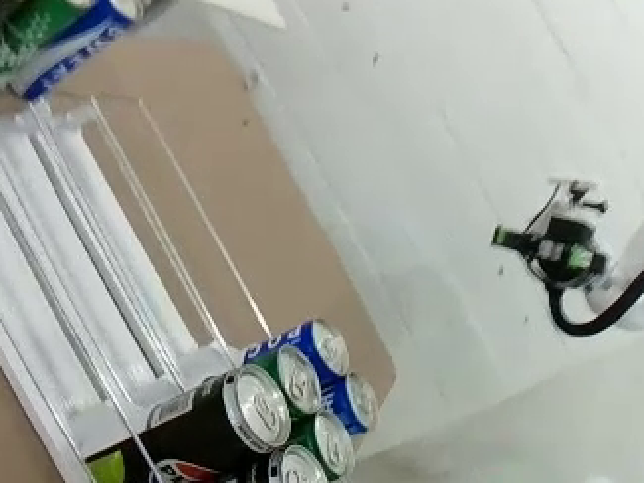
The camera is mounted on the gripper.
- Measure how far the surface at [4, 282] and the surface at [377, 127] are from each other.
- 166 cm
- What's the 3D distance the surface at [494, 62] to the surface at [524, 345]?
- 81 cm
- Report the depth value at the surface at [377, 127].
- 205 cm
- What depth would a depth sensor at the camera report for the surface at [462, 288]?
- 203 cm
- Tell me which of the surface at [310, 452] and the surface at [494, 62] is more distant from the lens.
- The surface at [494, 62]
